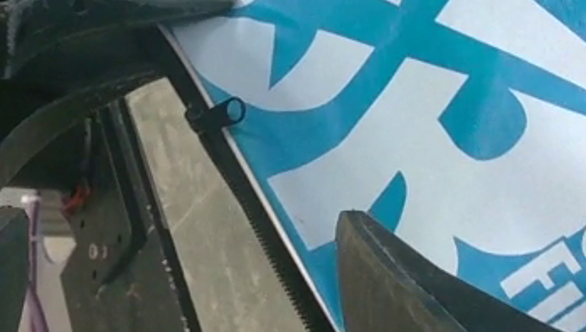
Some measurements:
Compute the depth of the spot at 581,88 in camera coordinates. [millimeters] 187 millimeters, roughly.
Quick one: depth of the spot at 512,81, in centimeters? Around 19.7 centimeters.
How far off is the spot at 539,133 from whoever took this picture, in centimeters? 19.0 centimeters or so.
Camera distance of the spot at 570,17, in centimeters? It's 19.1 centimeters away.
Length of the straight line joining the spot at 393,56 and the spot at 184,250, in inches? Straight line: 8.7 inches.
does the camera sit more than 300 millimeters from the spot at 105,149 Yes
